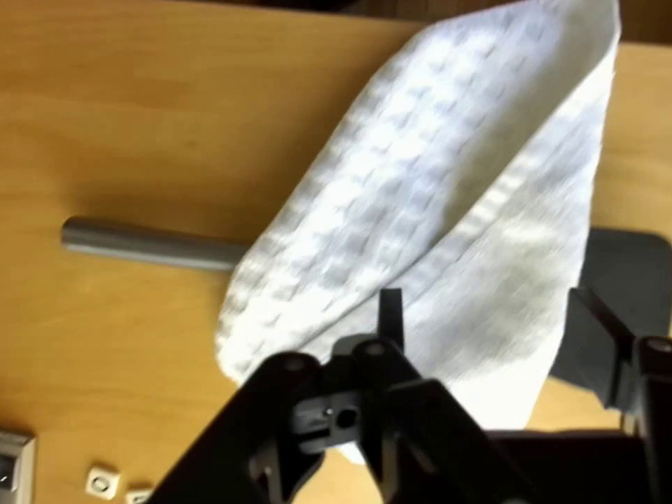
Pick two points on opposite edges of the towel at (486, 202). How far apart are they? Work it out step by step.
True size ≈ 14.7 cm
Edges: (308, 170), (588, 221)
Apparent size = √((588 - 308)² + (221 - 170)²) = 285 px
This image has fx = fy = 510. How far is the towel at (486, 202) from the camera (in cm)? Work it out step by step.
Distance = focal length · true size / apparent size = 510 · 14.7 / 285 = 26.3 cm
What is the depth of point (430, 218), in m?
0.28
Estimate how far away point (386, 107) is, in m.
0.27
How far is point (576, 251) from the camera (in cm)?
26.2
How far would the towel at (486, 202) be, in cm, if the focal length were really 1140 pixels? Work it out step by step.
Distance = focal length · true size / apparent size = 1140 · 14.7 / 285 = 58.8 cm
